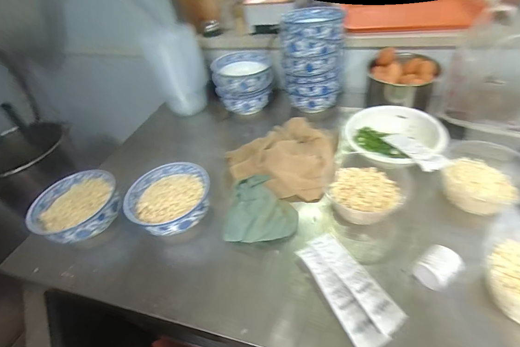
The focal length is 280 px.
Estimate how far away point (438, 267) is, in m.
0.435
